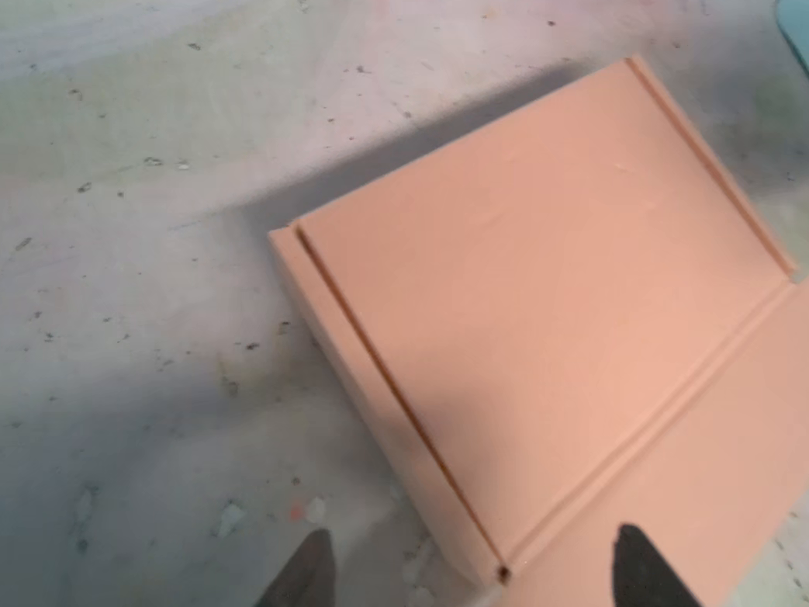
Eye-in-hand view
[request] Tell me whether the jaws would still fall short of the peach paper box at (550, 289) once pushed 4.2 centimeters along their axis.
[reply] Yes
[request] How far to the left or right of where the gripper is pointing is the peach paper box at (550, 289)?
[reply] Right 2.7 centimeters
[request] What is the vertical displacement of the peach paper box at (550, 289) from the gripper axis in the gripper frame?
[reply] Up 0.5 centimeters
